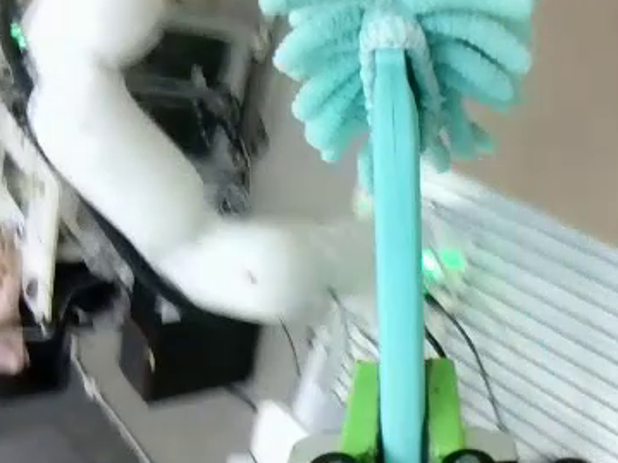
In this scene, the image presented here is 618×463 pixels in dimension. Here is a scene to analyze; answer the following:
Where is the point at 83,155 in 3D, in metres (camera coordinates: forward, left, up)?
(0.589, 0.222, 0.073)

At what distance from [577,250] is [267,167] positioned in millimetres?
2017

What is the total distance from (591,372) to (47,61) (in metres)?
0.745

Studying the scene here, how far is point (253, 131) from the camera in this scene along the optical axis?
272.2 cm

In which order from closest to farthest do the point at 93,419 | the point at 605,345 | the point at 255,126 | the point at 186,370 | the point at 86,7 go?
the point at 86,7
the point at 605,345
the point at 186,370
the point at 255,126
the point at 93,419

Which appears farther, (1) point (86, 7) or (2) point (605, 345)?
(2) point (605, 345)

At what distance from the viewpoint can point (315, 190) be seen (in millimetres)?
2403

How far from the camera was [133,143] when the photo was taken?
0.593 m

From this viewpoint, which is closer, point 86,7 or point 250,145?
point 86,7

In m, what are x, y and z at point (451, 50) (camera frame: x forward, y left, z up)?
(0.135, -0.032, 0.041)

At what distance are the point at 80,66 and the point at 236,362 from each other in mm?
1800

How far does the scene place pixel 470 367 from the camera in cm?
89.9

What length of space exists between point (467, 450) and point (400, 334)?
2.7 centimetres

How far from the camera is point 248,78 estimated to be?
2.743 metres

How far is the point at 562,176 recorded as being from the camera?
0.674 meters

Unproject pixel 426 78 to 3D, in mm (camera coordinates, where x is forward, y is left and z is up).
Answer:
(134, -26, 34)

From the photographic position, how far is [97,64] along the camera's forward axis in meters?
0.596

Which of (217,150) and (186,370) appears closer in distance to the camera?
(186,370)

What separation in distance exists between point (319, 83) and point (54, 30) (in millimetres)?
553

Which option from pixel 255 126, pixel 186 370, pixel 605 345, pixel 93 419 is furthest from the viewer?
pixel 93 419

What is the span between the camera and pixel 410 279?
0.124m

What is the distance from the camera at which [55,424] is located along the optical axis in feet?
11.484

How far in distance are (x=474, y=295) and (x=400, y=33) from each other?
0.791m
